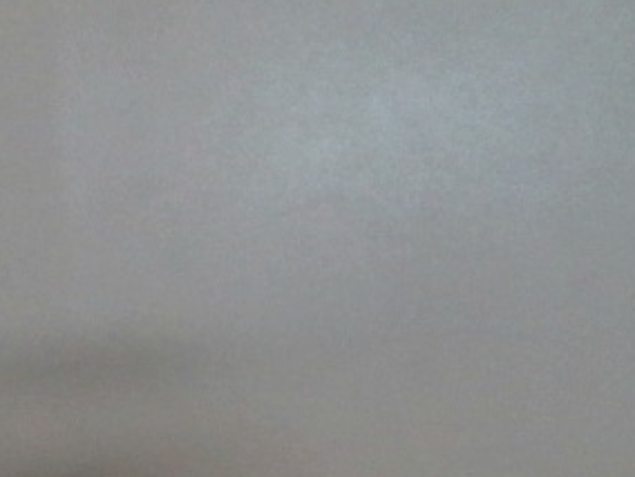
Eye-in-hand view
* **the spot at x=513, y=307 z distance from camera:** 57.7 centimeters
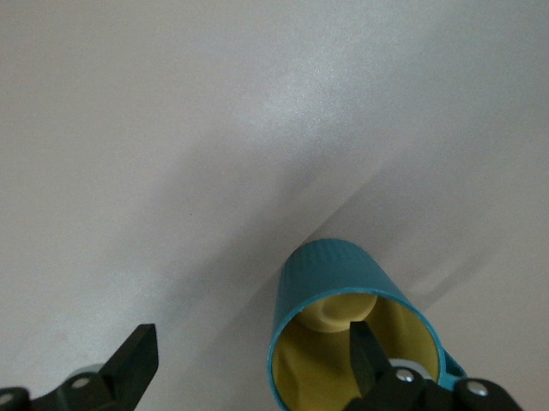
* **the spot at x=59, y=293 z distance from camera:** 26.2 centimeters
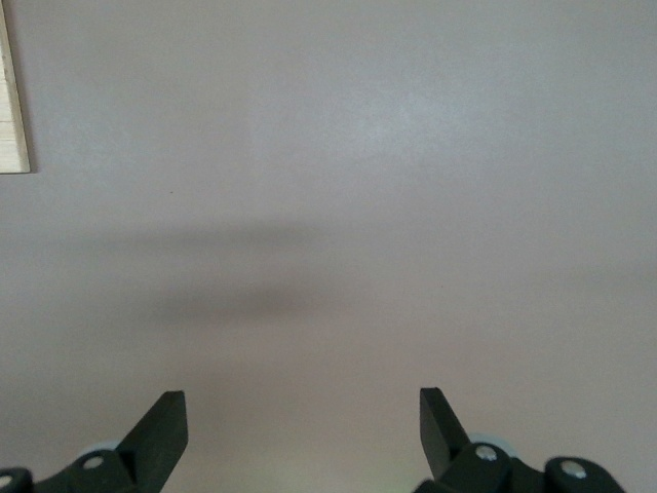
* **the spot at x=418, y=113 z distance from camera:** 51.8 centimeters
